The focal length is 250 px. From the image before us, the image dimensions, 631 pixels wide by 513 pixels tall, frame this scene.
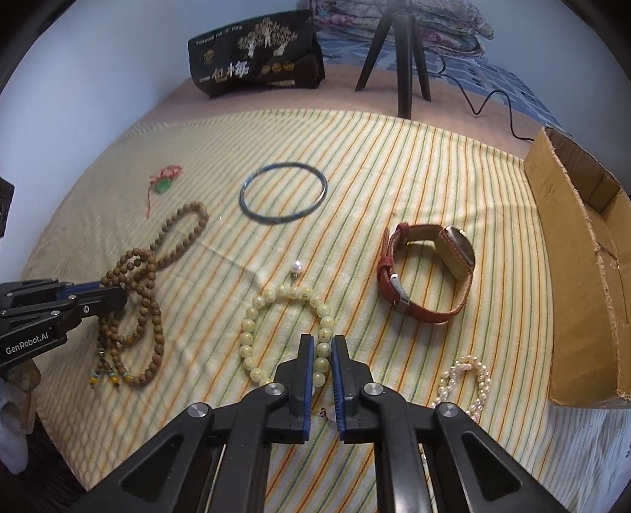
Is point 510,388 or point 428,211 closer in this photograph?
point 510,388

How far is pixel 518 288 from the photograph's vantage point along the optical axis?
0.127 meters

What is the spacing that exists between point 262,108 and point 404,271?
296 millimetres

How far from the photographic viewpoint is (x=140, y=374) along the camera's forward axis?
0.120 metres

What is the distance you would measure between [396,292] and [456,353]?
0.052 m

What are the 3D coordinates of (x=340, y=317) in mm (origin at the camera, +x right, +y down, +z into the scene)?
(14, 33, 132)

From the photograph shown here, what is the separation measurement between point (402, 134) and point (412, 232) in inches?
5.82

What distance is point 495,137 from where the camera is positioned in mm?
237

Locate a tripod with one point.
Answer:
(400,49)

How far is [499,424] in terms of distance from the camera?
8.6 centimetres

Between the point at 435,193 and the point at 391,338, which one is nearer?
the point at 391,338

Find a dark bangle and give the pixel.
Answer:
(284, 194)

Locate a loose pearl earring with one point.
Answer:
[296,267]

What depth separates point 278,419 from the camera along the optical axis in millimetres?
61

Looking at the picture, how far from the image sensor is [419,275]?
14.0 cm

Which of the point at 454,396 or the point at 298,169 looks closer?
the point at 454,396

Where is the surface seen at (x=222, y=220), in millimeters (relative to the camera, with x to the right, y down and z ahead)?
(-71, -29, 180)

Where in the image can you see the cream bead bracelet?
(251, 318)

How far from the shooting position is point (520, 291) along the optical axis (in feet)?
0.411

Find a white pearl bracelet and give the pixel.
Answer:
[468, 378]

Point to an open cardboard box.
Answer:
(588, 278)

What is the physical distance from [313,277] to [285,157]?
0.129 m

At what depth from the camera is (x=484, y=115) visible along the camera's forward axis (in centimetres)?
27.5
